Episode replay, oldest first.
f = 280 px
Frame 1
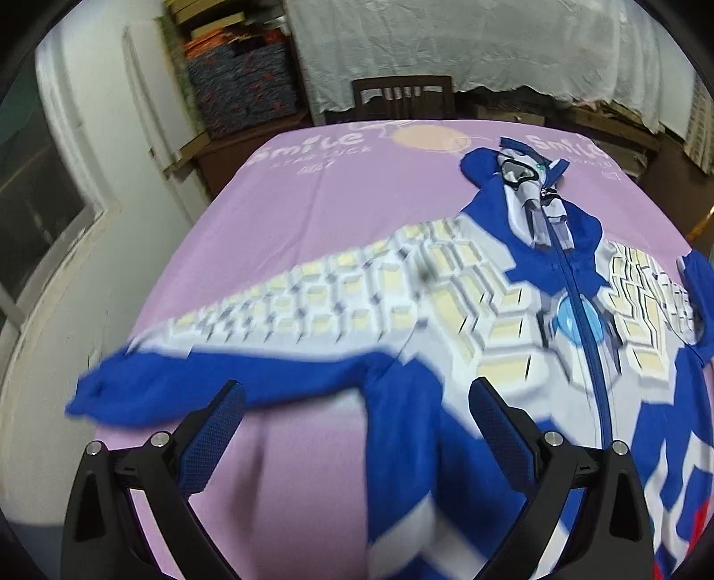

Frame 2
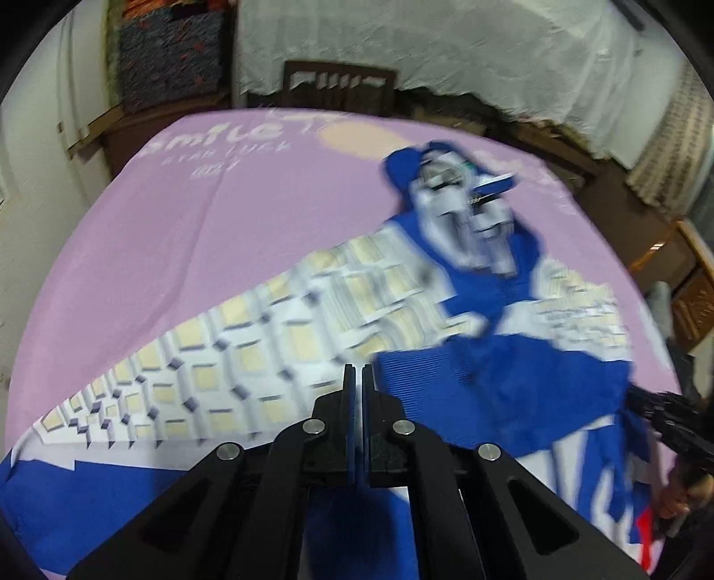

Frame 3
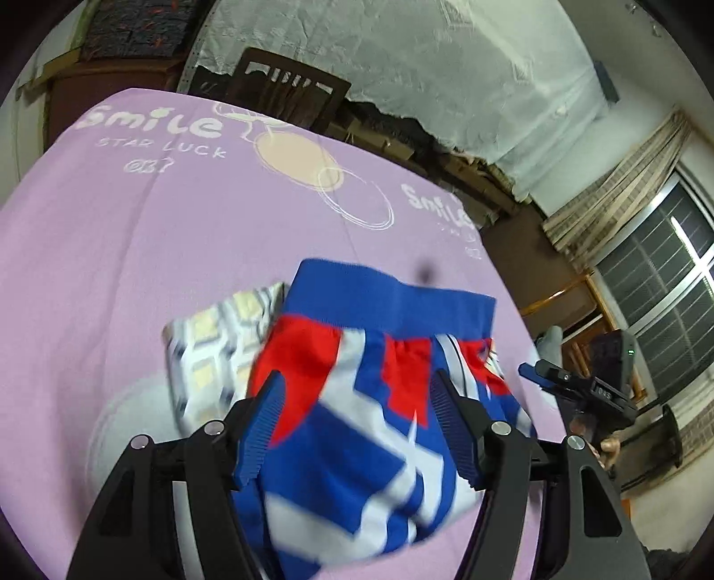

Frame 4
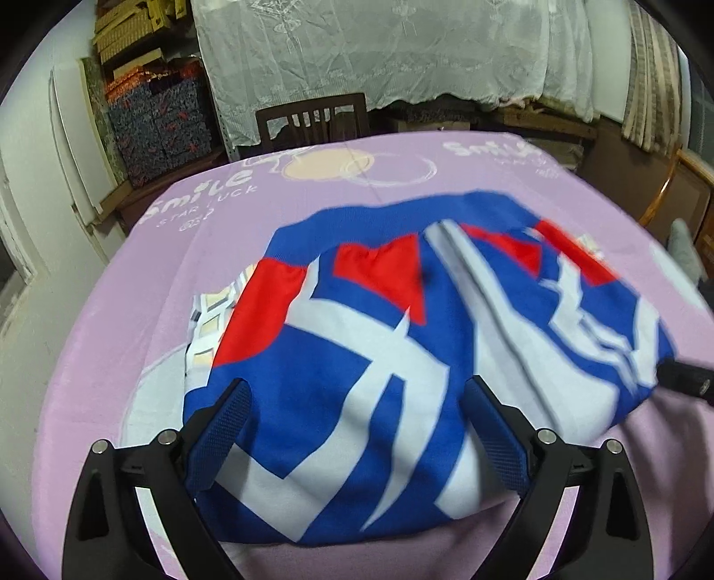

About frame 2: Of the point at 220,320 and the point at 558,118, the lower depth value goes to the point at 220,320.
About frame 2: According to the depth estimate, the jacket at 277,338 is 15 cm from the camera.
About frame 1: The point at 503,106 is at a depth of 82 cm.
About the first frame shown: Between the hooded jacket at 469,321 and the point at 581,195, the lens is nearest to the hooded jacket at 469,321.
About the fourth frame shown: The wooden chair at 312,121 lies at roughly 71 cm from the camera.
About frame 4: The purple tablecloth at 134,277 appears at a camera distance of 25 cm.
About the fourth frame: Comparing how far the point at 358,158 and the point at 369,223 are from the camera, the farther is the point at 358,158.
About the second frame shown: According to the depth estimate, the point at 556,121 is 80 cm from the camera.
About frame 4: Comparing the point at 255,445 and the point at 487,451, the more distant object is the point at 255,445.
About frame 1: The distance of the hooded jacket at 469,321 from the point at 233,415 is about 16 cm.
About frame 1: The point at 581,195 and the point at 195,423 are 51 cm apart.
